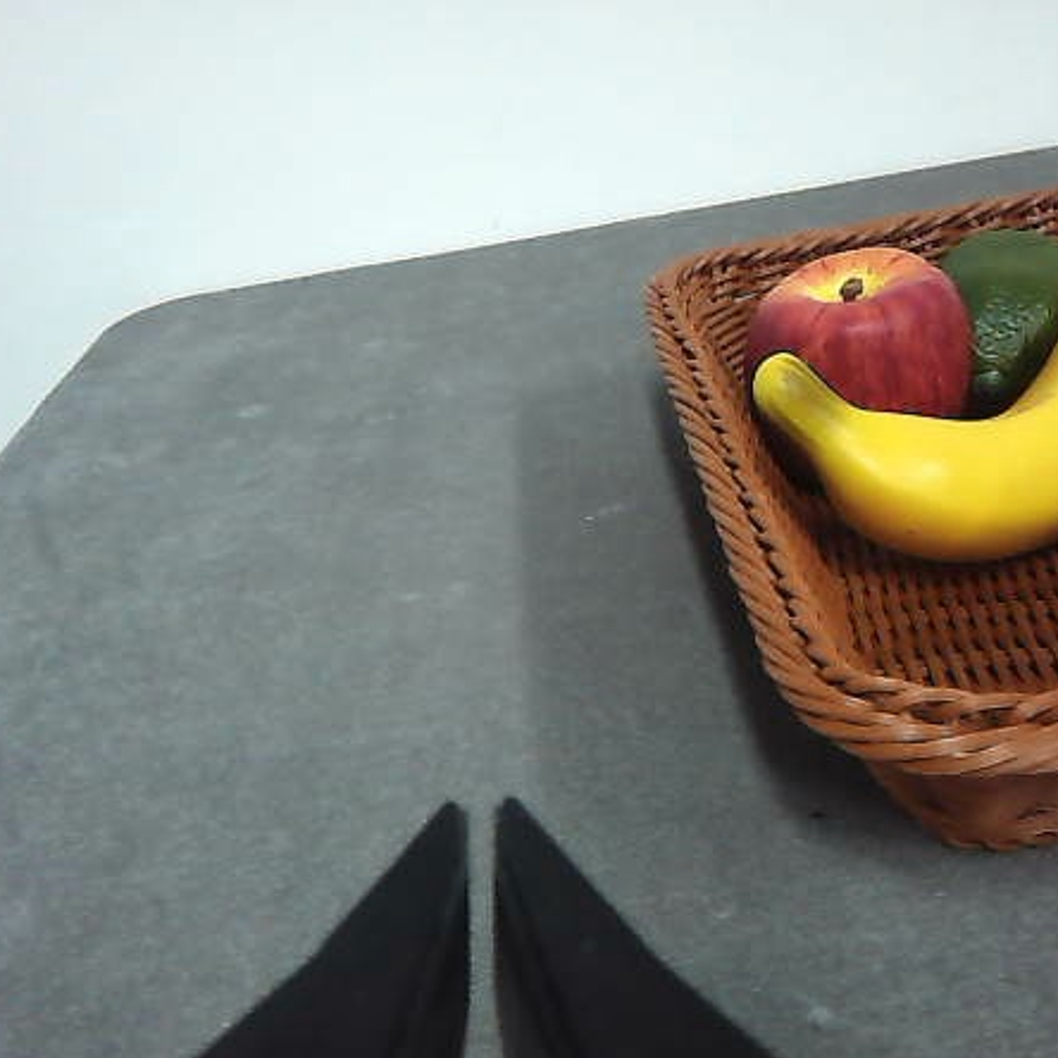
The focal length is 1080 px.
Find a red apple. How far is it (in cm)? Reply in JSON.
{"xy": [875, 315], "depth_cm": 32.4}
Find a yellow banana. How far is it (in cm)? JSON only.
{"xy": [932, 487], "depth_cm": 28.8}
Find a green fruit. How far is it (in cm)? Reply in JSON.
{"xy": [1018, 279], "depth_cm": 35.9}
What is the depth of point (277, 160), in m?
0.686
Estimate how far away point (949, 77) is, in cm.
65.5
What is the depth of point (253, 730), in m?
0.332
